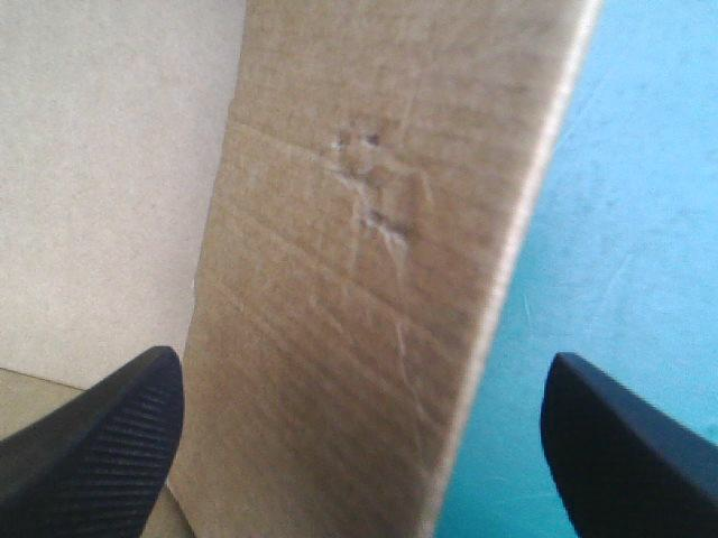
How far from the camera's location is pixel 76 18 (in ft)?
0.611

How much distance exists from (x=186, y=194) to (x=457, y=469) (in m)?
0.141

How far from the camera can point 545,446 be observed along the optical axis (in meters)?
0.120

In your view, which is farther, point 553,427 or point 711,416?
point 711,416

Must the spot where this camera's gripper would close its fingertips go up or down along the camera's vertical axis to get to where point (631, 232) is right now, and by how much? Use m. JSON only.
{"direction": "up", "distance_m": 0.036}

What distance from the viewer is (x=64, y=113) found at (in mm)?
194

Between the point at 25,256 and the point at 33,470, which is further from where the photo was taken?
the point at 25,256

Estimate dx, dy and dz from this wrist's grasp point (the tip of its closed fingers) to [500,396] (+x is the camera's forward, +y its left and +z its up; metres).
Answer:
(0.079, -0.050, -0.023)

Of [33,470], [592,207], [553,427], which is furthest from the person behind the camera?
[592,207]

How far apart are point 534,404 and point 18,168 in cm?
20.3

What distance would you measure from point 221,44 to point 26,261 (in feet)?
0.355

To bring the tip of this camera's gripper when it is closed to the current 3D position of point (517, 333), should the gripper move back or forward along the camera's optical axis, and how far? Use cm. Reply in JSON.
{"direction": "forward", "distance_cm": 7.3}

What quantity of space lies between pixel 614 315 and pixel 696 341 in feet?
0.092

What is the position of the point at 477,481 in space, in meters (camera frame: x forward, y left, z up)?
(0.209, -0.045, -0.089)

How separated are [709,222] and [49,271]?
0.229 metres

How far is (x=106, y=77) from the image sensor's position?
0.190 metres

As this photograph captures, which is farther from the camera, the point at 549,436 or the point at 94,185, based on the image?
the point at 94,185

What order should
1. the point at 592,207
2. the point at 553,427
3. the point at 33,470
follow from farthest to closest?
the point at 592,207 > the point at 553,427 > the point at 33,470

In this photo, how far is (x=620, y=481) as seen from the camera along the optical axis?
0.298ft

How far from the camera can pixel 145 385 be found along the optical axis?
4.00 inches

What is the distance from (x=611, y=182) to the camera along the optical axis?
0.181m

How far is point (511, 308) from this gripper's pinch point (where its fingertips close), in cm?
8.9

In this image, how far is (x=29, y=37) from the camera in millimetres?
189

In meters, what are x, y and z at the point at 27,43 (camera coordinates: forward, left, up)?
(0.190, 0.112, 0.068)

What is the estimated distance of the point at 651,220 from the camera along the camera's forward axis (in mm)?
182

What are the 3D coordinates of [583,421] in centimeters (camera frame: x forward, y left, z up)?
(10.3, -4.1, -3.3)

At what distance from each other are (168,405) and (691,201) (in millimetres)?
166
